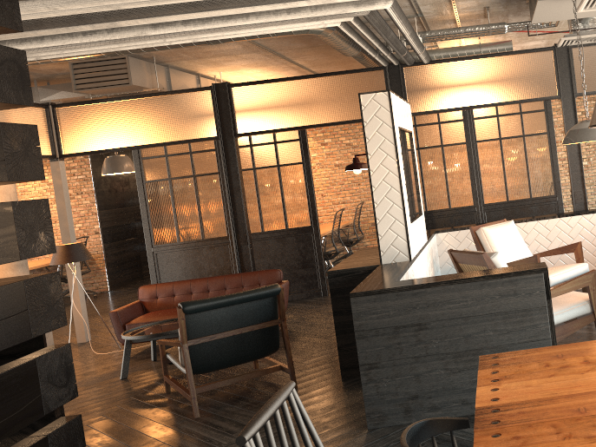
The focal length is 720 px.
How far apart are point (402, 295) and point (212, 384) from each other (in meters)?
1.97

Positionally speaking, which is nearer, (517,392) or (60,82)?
(517,392)

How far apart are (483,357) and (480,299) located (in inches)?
65.0

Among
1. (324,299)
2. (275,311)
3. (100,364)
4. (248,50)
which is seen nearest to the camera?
(275,311)

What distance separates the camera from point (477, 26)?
7373 millimetres

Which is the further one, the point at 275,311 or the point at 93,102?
the point at 93,102

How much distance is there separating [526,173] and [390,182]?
14.0 ft

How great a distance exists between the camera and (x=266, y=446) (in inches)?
179

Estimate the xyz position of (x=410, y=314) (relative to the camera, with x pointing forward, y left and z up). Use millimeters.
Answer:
(4308, -652, -543)

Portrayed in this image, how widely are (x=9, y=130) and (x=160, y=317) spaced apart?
411 cm

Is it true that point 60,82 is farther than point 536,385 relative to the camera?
Yes

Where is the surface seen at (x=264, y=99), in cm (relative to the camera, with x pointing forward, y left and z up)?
(878, 36, 143)

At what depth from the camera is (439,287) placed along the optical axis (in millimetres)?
4250

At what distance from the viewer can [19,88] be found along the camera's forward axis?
425cm

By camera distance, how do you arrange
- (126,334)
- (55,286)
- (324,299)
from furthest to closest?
(324,299), (126,334), (55,286)

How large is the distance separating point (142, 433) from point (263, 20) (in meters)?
2.93

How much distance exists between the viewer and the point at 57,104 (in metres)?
9.33

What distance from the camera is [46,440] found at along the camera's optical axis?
4.13 m

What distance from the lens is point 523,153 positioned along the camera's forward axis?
9050 millimetres

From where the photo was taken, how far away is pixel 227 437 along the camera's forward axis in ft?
16.0

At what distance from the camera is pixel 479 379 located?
2.34 m

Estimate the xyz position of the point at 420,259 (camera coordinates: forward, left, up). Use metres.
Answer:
(6.01, -0.99, -0.31)

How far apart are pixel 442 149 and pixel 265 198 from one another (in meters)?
2.39
